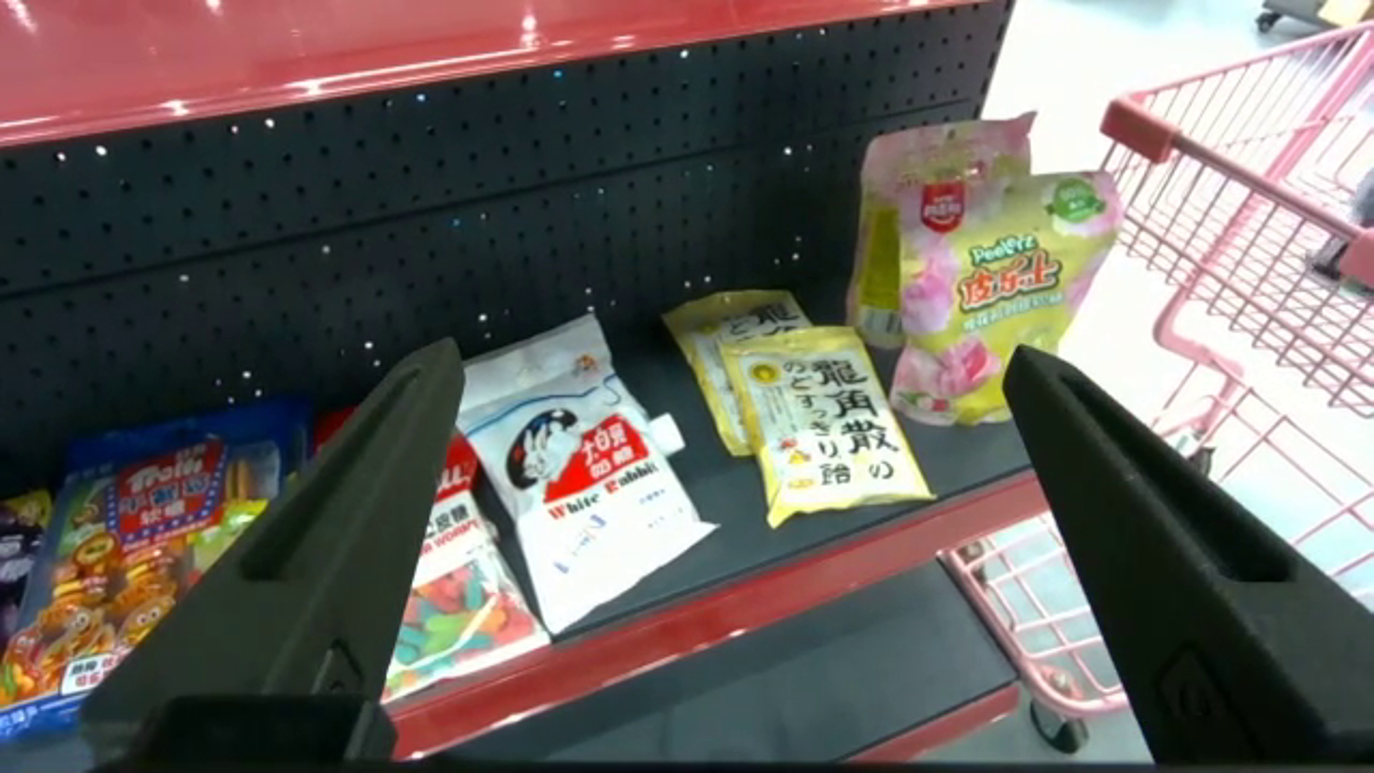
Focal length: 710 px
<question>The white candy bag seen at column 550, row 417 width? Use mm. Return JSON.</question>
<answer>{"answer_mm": 125}</answer>
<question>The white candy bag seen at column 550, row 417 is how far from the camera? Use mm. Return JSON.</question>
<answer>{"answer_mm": 540}</answer>
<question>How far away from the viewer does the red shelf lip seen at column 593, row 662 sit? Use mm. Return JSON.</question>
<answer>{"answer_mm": 484}</answer>
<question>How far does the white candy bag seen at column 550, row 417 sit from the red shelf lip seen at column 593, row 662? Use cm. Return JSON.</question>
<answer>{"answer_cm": 18.0}</answer>
